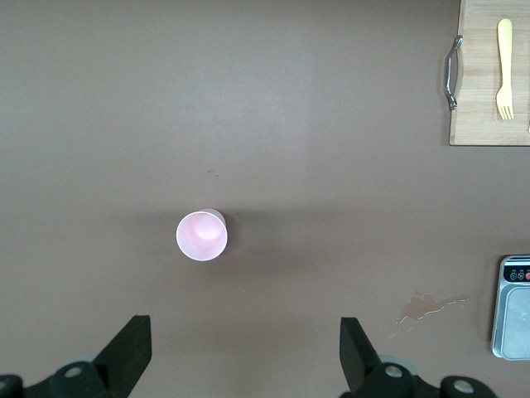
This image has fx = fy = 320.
Query: How far is the cup at (201, 231) laterally from where the fingertips are?
Result: left 105mm
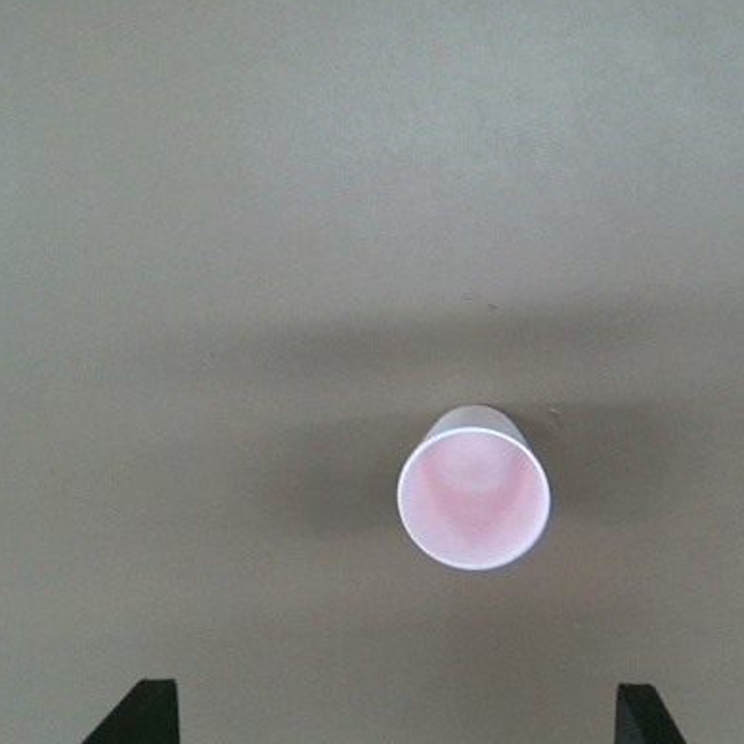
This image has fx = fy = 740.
Query: How far is the cup at (473, 482) laterally from where the fingertips are?
Result: right 25mm
